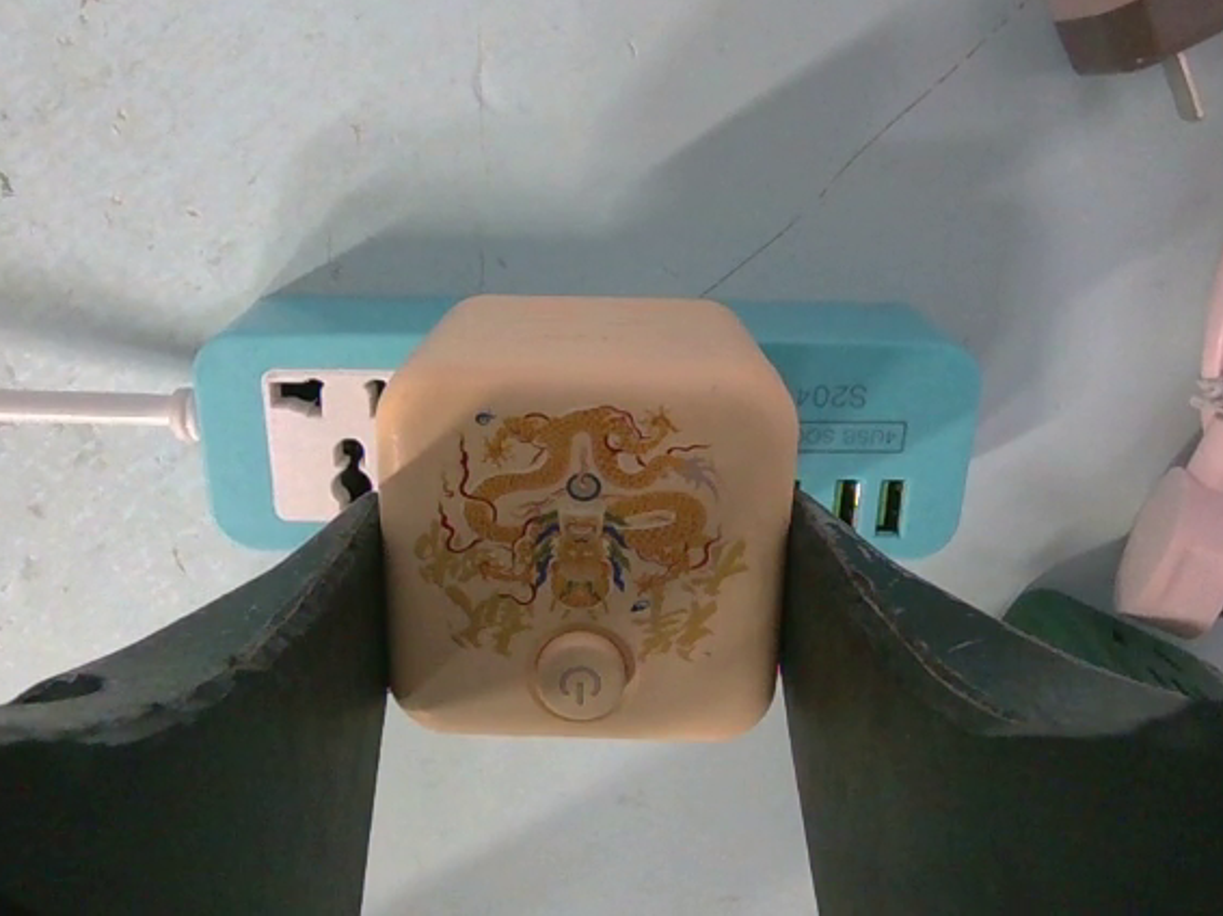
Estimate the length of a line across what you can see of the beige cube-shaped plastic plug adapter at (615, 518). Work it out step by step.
True size ≈ 5.4 cm
Opposite edges: (381, 514), (787, 522)
Size in pixels = sqrt((787 - 381)^2 + (522 - 514)^2) = 406 px
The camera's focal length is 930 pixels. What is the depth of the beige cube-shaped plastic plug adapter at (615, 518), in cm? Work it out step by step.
Depth = focal length * true size / size in pixels = 930 * 5.4 / 406 = 12.4 cm
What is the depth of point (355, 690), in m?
0.119
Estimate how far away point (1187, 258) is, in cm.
20.8
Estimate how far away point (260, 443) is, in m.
0.190
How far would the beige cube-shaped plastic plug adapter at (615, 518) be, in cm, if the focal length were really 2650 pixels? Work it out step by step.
Depth = focal length * true size / size in pixels = 2650 * 5.4 / 406 = 35.2 cm
